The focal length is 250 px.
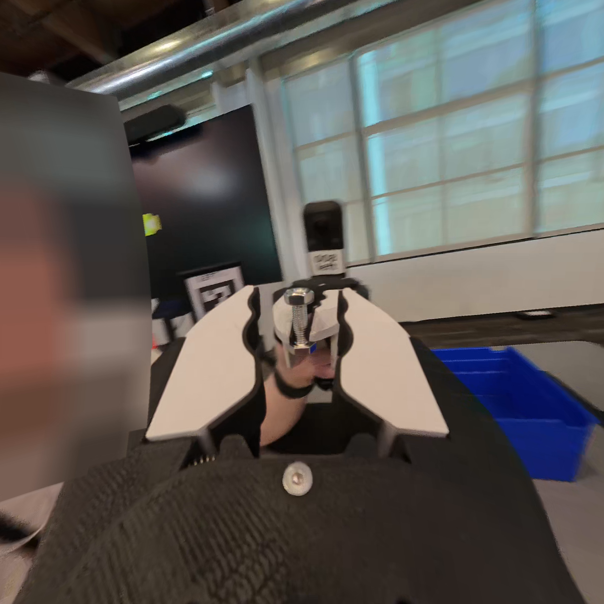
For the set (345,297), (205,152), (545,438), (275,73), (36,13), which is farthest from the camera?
(275,73)

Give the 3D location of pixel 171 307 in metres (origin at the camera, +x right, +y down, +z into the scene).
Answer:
(-0.905, 0.038, 1.754)

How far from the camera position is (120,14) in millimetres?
2259

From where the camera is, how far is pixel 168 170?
1541 mm

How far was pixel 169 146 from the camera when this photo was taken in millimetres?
1502

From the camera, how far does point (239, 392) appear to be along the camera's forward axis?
7.2cm

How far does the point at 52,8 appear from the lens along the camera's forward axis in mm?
1875

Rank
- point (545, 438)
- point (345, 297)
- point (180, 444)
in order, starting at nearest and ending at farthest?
point (180, 444) → point (345, 297) → point (545, 438)

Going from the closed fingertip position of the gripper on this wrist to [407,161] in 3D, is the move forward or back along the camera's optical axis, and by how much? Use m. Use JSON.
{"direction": "forward", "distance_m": 2.457}

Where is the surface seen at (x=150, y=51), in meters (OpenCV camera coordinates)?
(-1.248, -2.067, 2.093)

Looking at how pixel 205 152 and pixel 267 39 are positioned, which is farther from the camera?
pixel 267 39

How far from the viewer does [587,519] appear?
291 millimetres

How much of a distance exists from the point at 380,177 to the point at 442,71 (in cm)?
101.0

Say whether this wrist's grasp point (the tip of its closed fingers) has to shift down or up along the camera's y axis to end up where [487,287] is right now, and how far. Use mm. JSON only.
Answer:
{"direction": "up", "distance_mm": 149}

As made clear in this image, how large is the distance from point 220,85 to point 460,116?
2331 mm

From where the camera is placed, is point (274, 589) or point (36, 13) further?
point (36, 13)

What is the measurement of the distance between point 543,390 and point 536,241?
2891 mm

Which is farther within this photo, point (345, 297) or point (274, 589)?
point (345, 297)

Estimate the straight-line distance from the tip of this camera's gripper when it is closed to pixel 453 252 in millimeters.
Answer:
2990

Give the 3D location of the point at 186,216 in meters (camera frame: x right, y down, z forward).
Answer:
(-0.728, -0.539, 1.592)

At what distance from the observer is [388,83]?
248.0 cm

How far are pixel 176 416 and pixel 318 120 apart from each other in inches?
129.91

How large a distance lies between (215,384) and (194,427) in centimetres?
1.3

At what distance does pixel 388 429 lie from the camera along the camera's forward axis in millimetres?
64

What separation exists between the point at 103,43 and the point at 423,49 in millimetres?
2911

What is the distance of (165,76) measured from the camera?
2217mm

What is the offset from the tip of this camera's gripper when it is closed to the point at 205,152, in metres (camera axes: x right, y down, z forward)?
(-0.556, -0.860, 1.319)
